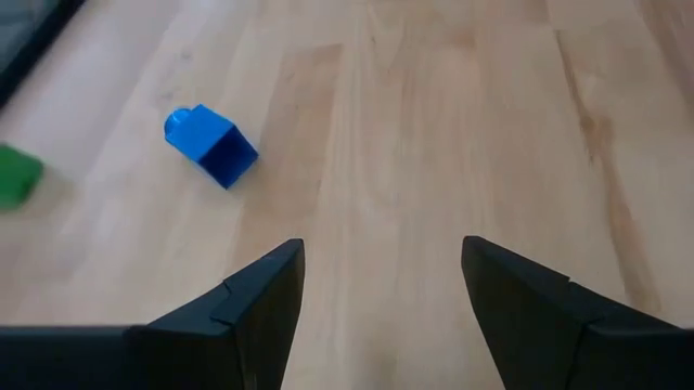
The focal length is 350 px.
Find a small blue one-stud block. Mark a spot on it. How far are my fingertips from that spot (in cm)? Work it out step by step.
Where the fingertips would meet: pixel (382, 260), depth ≈ 11.0 cm
Small blue one-stud block: pixel (203, 134), depth ≈ 20.5 cm
Ahead = object depth - fingertip depth = 20.5 - 11.0 = 9.5 cm
Right of the fingertips ≈ -9.6 cm
Down from the fingertips ≈ -5.6 cm
Distance = sqrt(ahead^2 + right^2 + down^2) = sqrt(9.5^2 + (-9.6)^2 + (-5.6)^2) = 14.6 cm
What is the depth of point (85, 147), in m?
0.282
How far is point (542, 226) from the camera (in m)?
0.162
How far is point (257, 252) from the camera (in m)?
0.193
